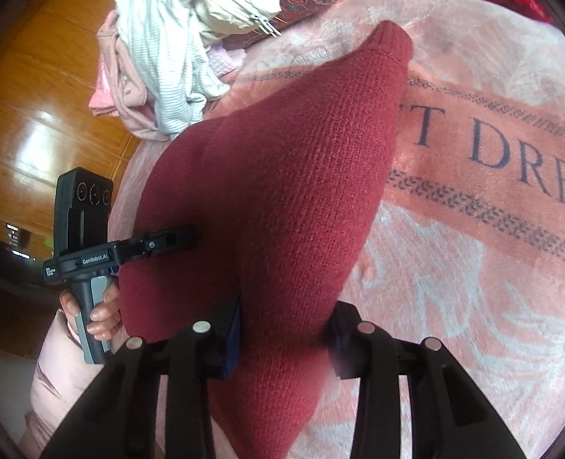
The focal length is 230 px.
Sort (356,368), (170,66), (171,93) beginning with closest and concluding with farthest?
(356,368) < (170,66) < (171,93)

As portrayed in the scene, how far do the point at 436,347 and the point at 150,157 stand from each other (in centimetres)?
62.5

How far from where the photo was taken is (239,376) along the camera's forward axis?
89 millimetres

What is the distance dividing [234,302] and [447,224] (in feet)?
0.431

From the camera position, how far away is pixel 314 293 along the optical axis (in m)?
0.090

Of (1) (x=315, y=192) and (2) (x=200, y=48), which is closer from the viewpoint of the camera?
(1) (x=315, y=192)

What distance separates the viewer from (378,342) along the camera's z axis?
69 millimetres

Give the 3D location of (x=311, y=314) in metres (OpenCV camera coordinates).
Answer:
(0.012, 0.036, 0.091)

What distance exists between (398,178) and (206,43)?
0.365 m

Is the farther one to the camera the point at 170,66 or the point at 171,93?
the point at 171,93

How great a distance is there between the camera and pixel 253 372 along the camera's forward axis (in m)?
0.087

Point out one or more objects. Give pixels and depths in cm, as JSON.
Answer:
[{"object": "maroon knit garment", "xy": [283, 179], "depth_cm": 9.7}, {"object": "pink blanket", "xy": [468, 276], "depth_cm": 10.1}]

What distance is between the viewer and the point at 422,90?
14.5cm

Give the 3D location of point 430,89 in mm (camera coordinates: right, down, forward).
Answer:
(129, -122, 141)

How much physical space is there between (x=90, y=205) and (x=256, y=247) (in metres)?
0.202

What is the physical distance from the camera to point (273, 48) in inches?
12.11

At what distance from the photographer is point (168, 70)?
0.253 meters

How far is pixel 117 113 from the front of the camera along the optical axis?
46.3 centimetres
